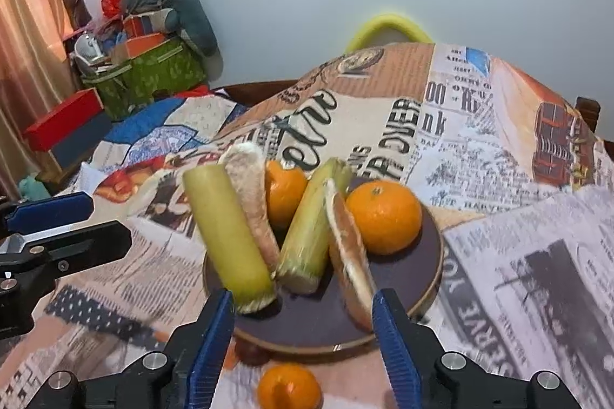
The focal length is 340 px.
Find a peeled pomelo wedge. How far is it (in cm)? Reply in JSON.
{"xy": [348, 254], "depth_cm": 21.3}
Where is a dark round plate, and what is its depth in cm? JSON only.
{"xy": [303, 324], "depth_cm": 22.5}
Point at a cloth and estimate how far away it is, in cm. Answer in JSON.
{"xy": [450, 122], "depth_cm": 43.1}
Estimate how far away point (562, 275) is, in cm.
21.2
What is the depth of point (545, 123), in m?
0.40
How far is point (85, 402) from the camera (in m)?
0.06
